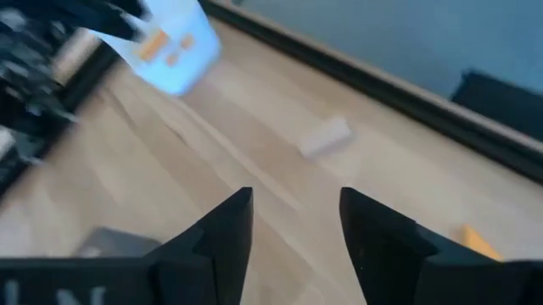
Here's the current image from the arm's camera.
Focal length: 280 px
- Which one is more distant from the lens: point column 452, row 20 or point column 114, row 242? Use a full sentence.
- Of point column 452, row 20 and point column 114, row 242, the camera is farther from point column 452, row 20.
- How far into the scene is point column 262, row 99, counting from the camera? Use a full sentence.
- Along the camera's viewing axis, point column 262, row 99 is 15.2 inches out.
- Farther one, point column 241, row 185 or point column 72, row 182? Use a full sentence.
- Between point column 241, row 185 and point column 72, row 182, the greater distance from the camera belongs to point column 72, row 182.
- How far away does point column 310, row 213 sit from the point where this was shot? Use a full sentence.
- The estimated depth of point column 310, row 213 from the camera is 12.2 inches.
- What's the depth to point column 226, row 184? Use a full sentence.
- The estimated depth of point column 226, row 184 from the camera is 14.3 inches.
